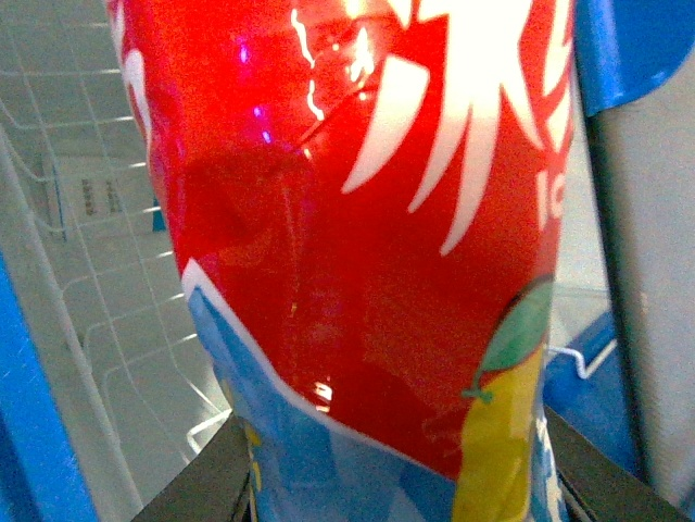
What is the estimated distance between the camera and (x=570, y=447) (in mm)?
73

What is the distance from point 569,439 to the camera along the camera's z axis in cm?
7.5

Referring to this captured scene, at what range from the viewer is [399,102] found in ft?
0.19

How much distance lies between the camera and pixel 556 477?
0.226 feet
